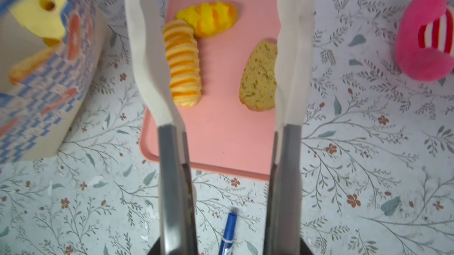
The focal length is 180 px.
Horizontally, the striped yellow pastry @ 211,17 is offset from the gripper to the left.
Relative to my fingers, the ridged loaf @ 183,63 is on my left.
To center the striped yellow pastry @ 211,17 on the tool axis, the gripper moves 0.03 metres left and 0.09 metres up.
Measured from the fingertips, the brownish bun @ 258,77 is 0.25 metres away.
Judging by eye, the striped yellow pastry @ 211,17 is 0.33 metres from the camera.
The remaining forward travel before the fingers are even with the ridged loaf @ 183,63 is 0.26 metres.
